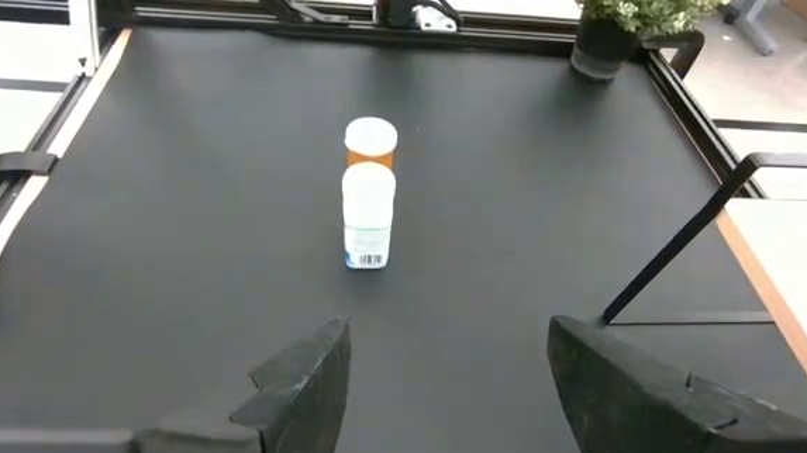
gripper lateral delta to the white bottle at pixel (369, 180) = Left by 0.038 metres
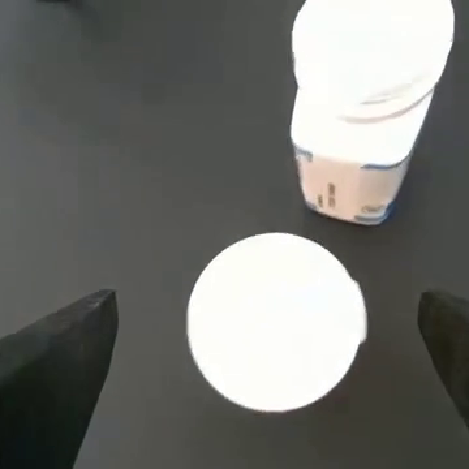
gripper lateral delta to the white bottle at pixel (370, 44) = Right by 0.025 metres
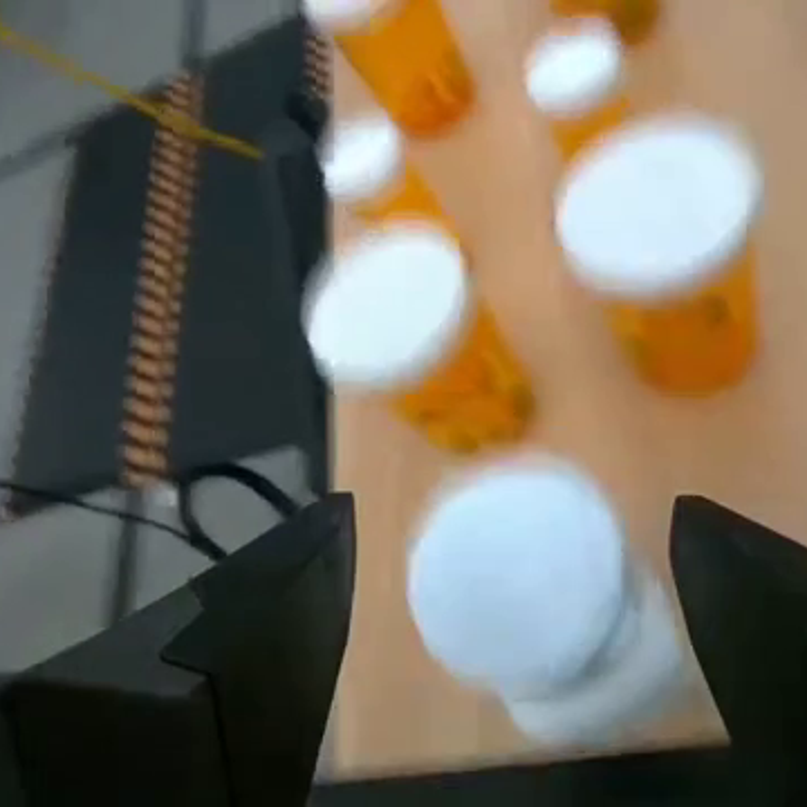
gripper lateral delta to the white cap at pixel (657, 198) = Right by 0.038 metres
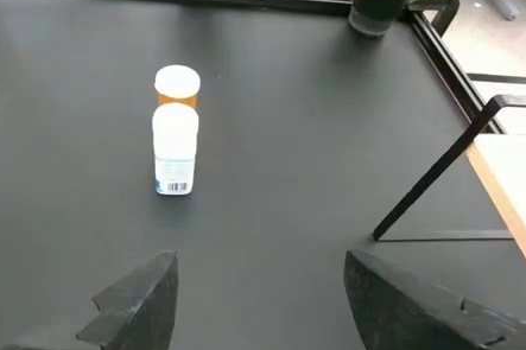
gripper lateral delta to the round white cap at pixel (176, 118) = Left by 0.053 metres
